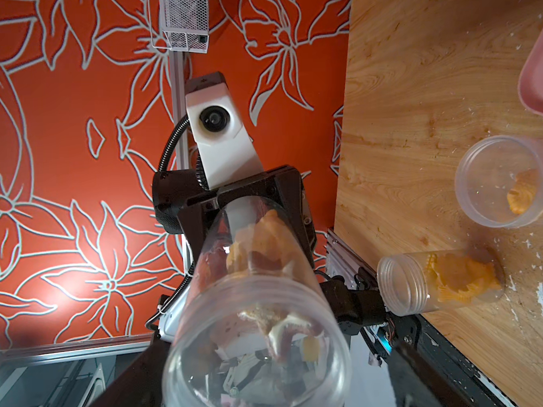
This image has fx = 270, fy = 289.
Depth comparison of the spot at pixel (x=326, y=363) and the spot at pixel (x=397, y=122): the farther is the spot at pixel (x=397, y=122).
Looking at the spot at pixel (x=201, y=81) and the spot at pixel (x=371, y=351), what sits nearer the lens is the spot at pixel (x=201, y=81).
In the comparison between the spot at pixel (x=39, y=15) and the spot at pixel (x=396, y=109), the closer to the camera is the spot at pixel (x=396, y=109).
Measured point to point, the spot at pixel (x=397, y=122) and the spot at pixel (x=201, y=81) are 40.4 centimetres apart.
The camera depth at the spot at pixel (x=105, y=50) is 61.8 centimetres.
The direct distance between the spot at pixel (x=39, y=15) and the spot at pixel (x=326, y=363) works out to 82.6 centimetres.
